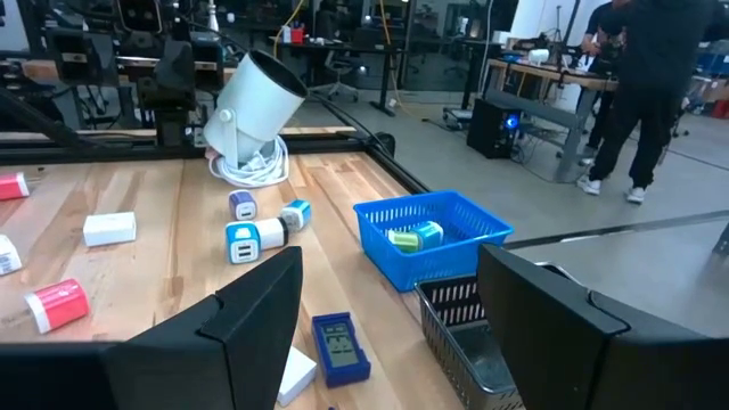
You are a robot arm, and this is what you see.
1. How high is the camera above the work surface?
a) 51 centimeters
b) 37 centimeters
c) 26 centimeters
c
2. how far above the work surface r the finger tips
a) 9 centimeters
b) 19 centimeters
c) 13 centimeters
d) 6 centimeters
b
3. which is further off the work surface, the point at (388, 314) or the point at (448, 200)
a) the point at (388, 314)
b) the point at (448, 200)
b
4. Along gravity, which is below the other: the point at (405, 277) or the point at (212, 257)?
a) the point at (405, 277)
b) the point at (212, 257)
b
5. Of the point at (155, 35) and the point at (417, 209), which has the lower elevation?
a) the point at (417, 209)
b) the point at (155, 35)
a
